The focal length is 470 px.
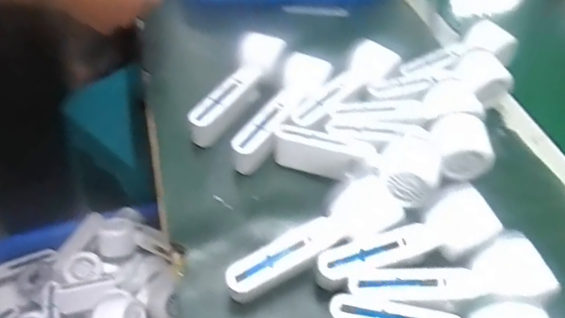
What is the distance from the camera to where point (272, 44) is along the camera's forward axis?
54.0 cm

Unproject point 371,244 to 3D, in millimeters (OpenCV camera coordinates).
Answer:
(76, 73, 398)

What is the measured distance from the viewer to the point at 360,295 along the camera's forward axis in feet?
1.213

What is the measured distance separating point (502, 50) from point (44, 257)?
73.2 centimetres

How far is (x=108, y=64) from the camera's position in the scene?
1009 millimetres

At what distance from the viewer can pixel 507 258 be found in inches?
15.29

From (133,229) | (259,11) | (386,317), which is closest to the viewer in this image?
(386,317)

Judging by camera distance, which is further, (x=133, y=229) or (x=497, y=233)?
(x=133, y=229)

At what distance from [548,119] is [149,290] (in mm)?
739

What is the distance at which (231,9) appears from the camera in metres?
0.662

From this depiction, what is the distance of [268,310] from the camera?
40.0 cm

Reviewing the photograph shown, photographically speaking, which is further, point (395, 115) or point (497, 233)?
point (395, 115)

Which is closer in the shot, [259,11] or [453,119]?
[453,119]

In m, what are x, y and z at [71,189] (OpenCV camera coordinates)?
(-0.458, 0.067, 1.011)

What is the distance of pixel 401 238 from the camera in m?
0.397

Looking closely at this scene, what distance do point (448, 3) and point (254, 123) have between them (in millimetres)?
457

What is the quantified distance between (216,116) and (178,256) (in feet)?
0.504

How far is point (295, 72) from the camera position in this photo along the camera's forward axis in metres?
0.520

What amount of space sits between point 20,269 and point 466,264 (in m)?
0.667

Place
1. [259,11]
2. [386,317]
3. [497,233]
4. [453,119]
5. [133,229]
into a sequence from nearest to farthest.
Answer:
[386,317] → [497,233] → [453,119] → [259,11] → [133,229]

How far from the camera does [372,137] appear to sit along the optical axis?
1.562ft

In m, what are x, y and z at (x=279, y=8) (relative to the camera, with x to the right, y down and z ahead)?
(-0.005, -0.218, 0.676)

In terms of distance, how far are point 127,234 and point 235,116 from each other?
313 mm
